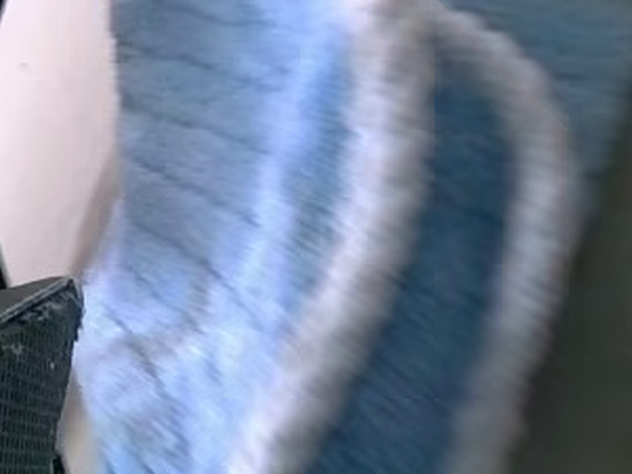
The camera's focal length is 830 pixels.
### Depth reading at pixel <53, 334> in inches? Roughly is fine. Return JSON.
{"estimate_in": 4}

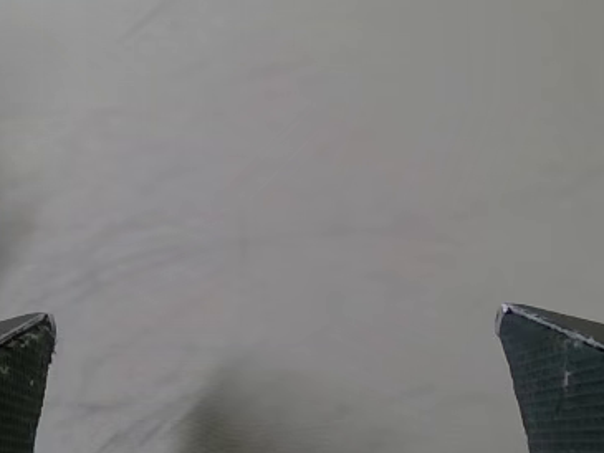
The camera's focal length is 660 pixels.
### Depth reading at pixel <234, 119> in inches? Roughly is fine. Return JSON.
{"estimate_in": 7}

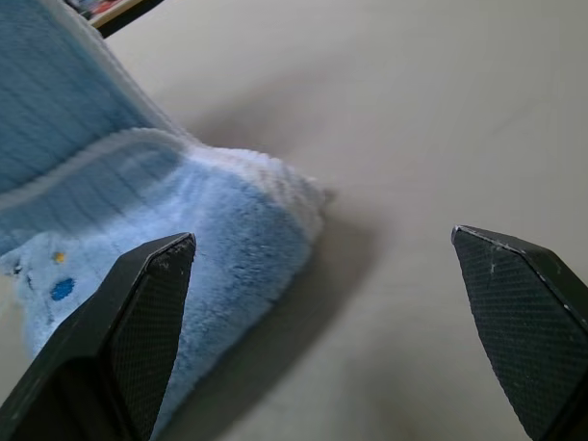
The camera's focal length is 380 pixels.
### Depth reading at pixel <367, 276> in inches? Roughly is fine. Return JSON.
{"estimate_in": 5}

